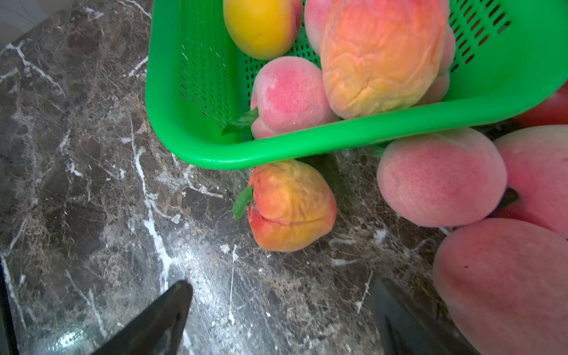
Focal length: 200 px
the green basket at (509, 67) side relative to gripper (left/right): right
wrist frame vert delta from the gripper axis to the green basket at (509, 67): up 9 cm
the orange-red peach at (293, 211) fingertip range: 5 cm
